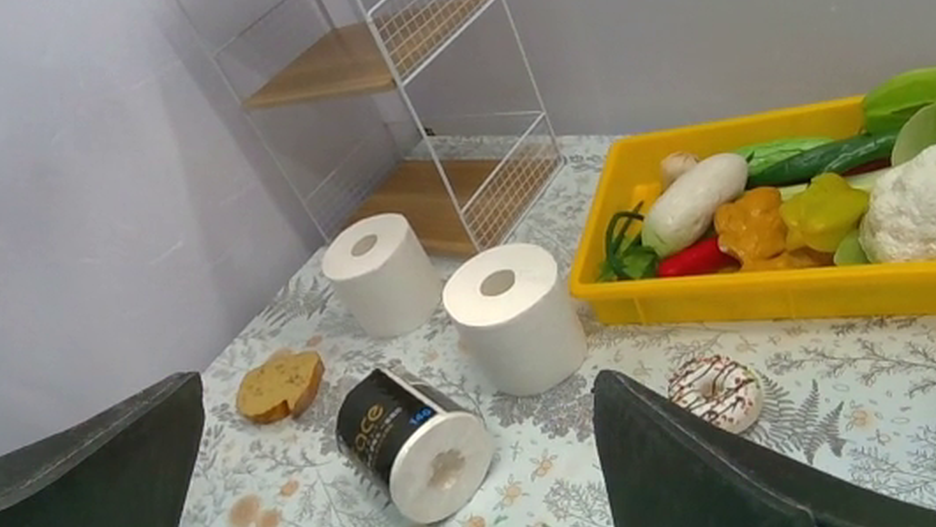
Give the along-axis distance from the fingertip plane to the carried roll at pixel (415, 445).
About 18.3 cm.
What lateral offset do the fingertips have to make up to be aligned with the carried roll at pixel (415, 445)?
1.0 cm right.
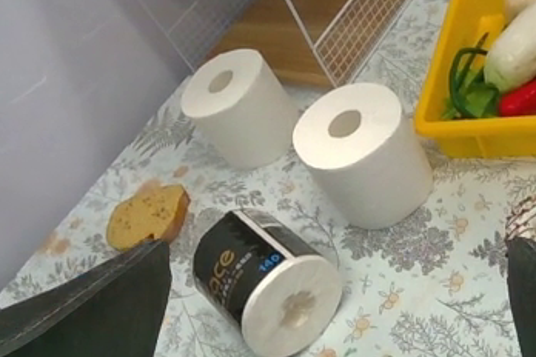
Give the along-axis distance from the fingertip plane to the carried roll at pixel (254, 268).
About 18.6 cm.
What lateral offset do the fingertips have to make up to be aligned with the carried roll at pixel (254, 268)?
7.3 cm left.
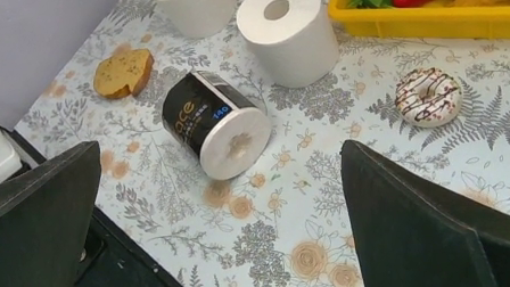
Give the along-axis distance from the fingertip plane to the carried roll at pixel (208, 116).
About 23.2 cm.
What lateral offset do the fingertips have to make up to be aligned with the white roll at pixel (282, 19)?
7.2 cm right.
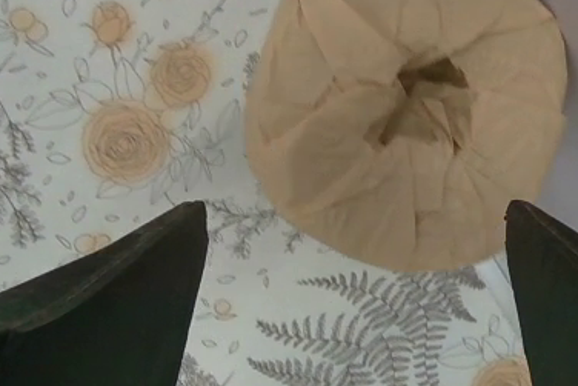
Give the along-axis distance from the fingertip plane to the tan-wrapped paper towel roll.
About 5.4 cm.
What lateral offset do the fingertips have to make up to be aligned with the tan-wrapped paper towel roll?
1.6 cm right.
